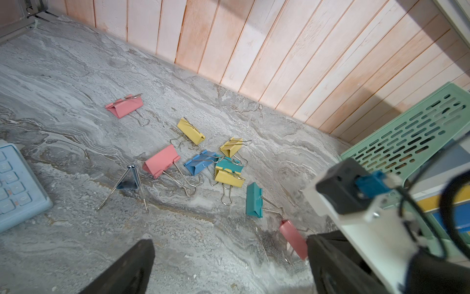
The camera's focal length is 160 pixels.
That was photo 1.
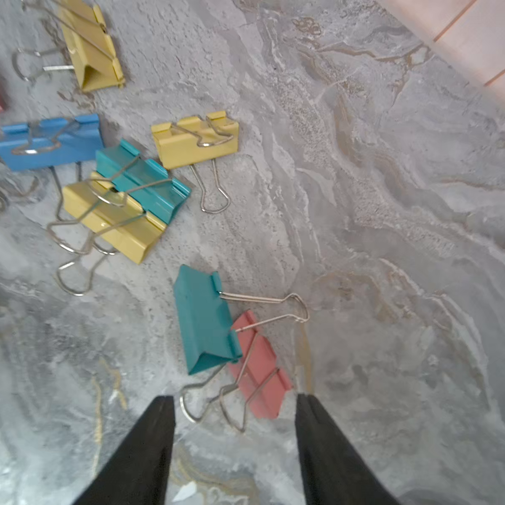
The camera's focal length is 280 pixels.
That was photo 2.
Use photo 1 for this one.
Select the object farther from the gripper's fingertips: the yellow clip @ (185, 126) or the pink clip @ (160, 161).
the yellow clip
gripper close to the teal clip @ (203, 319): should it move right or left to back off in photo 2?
right
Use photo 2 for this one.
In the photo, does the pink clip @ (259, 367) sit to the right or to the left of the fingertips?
right
